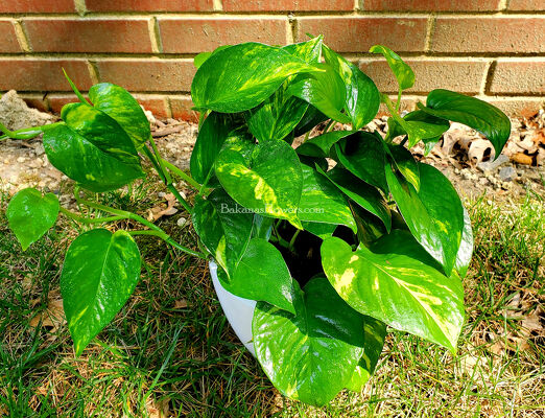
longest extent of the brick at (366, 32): 19cm
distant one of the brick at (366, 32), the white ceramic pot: The brick
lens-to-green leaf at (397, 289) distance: 59cm
